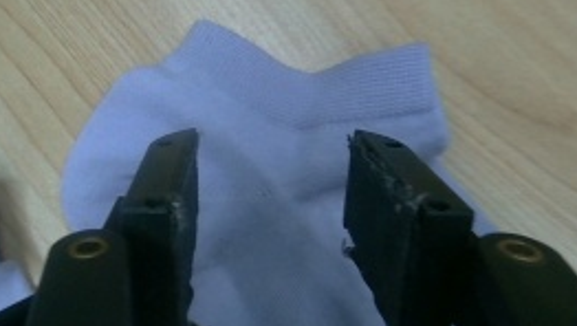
1. In the actual world, the surface at (40, 93) is how far from the surface at (71, 181)?
Options: 0.029 m | 0.052 m
0.029 m
2. I'd like the distance from the camera to the surface at (249, 269).
Options: 0.038 m | 0.062 m | 0.103 m | 0.170 m
0.103 m
3. Distance of the surface at (190, 157) from camera < 0.04 m?
Options: Yes | No
No
